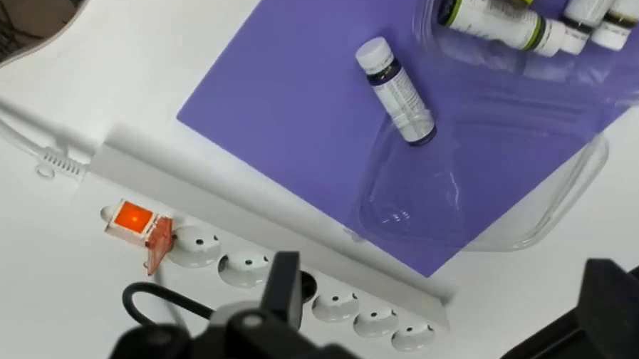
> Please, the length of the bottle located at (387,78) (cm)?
8.2 cm.
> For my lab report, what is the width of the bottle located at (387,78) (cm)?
2.4 cm.
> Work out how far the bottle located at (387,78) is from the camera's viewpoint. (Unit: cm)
34.1 cm.
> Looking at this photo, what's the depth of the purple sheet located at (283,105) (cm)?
36.5 cm.
